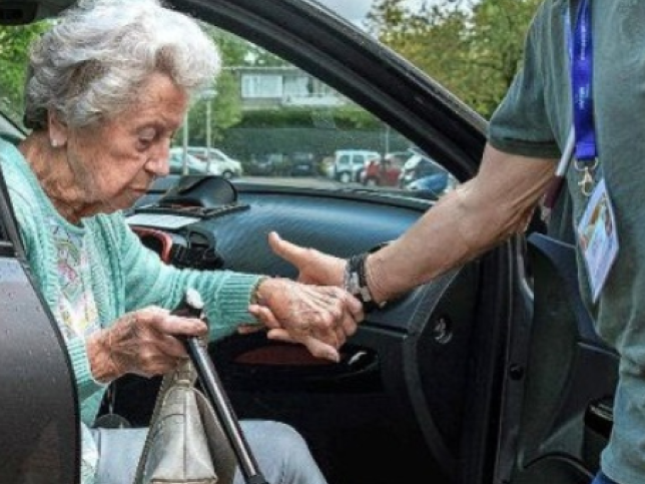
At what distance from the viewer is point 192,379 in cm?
241

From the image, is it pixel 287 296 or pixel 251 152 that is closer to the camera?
pixel 287 296

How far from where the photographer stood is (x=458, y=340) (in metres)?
2.86

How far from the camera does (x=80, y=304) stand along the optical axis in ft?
8.43

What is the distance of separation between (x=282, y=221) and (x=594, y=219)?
150cm

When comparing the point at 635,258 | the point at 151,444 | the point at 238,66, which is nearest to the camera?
the point at 635,258

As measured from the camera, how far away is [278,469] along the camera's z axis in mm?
2770

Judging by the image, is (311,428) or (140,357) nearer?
(140,357)

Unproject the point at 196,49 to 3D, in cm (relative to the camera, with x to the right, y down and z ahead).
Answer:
(-21, -32, 256)

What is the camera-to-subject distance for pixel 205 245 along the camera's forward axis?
328 centimetres

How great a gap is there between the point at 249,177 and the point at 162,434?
1072 mm

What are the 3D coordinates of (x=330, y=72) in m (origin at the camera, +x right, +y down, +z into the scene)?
(0.01, -0.28, 2.57)

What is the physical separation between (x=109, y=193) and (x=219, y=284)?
31 centimetres

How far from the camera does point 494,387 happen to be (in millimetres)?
2781

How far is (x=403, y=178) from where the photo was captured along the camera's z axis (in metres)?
3.01

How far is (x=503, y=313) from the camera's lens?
2754 mm

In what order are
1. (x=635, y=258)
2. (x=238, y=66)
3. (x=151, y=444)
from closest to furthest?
1. (x=635, y=258)
2. (x=151, y=444)
3. (x=238, y=66)

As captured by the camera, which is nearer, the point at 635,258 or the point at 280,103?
the point at 635,258

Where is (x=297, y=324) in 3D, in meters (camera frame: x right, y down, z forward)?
(-0.04, 0.14, 2.67)

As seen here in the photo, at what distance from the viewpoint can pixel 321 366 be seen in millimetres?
3057

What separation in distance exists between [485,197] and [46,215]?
71cm

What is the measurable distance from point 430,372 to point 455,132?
496mm

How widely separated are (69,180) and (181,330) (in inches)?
15.8
